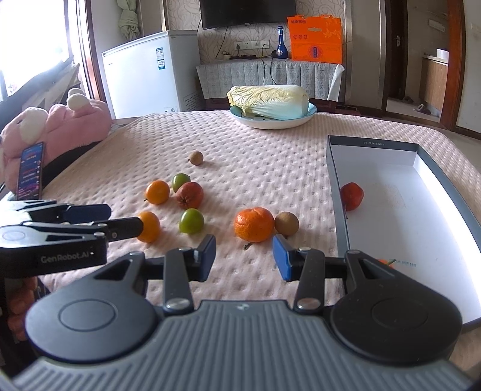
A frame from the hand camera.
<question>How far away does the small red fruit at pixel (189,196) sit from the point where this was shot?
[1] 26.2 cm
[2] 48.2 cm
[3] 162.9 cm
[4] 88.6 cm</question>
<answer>1</answer>
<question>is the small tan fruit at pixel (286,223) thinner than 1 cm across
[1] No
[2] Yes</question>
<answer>1</answer>
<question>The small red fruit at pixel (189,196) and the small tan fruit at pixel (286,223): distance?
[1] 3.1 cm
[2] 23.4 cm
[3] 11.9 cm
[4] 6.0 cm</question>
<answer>3</answer>
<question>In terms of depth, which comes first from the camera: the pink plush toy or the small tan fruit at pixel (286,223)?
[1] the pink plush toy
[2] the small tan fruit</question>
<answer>2</answer>
